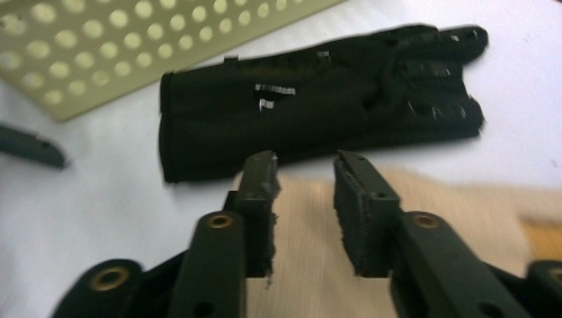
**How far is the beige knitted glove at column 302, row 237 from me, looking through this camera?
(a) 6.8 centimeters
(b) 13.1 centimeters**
b

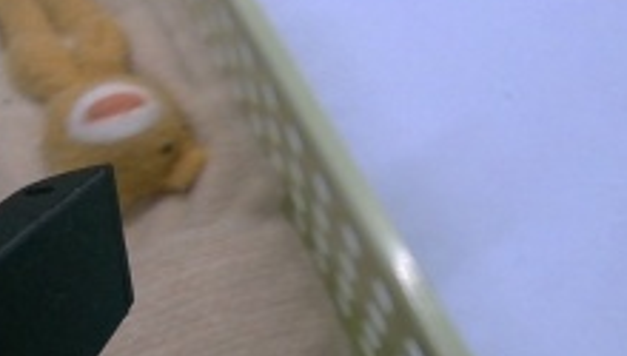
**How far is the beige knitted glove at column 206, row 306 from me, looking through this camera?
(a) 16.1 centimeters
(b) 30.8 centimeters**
a

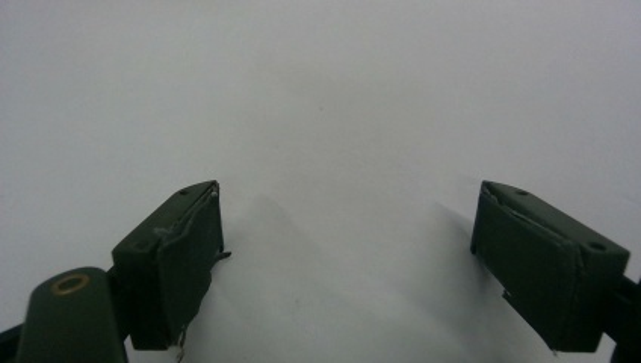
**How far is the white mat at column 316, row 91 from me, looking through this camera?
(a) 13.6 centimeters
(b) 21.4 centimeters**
a

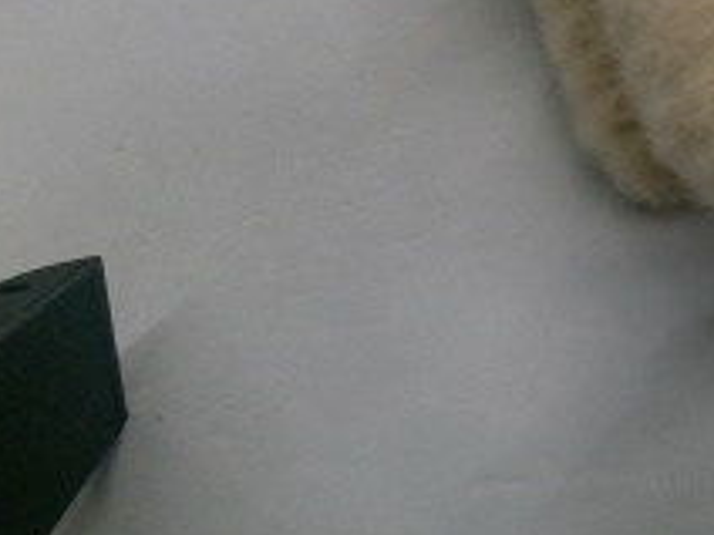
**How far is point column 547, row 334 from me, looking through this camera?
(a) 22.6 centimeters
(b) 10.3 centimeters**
b

